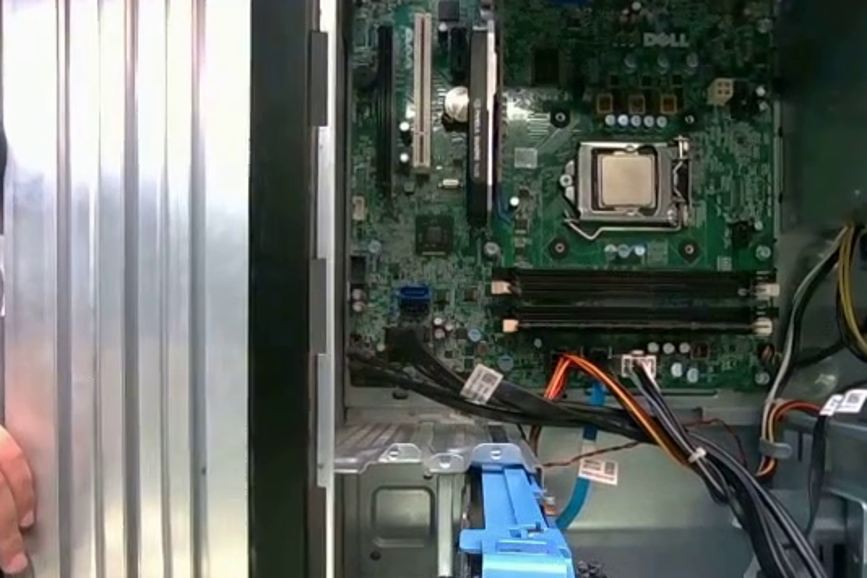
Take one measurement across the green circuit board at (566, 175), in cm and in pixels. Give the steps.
True size ≈ 24.4 cm
Edges: (349, 169), (775, 182)
Apparent size = √((775 − 349)² + (182 − 169)²) = 426 px
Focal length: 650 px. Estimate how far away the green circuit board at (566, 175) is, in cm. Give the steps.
Depth = focal length × true size / apparent size = 650 × 24.4 / 426 = 37.2 cm
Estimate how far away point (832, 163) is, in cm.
32.6
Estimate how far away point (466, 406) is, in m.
0.31
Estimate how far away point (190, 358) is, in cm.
38.0
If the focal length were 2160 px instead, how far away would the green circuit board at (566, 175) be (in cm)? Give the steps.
Depth = focal length × true size / apparent size = 2160 × 24.4 / 426 = 123.7 cm
